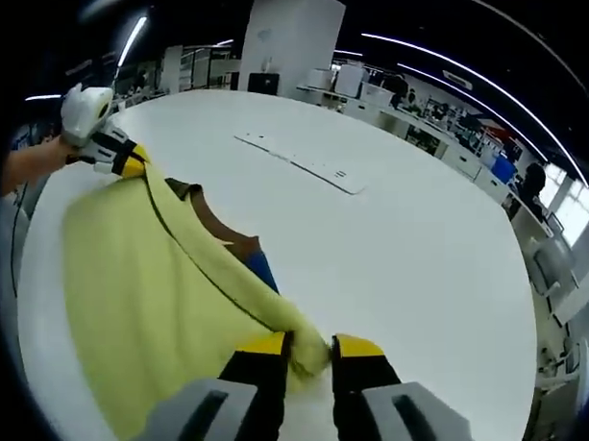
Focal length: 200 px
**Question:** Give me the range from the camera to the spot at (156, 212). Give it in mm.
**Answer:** 191 mm

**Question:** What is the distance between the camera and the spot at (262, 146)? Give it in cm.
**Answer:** 37.1 cm

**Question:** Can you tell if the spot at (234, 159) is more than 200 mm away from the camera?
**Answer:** yes

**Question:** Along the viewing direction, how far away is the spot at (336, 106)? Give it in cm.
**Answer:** 278.9 cm

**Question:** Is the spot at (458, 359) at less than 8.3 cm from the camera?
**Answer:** no

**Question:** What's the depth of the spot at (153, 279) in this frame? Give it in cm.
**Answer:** 13.0 cm

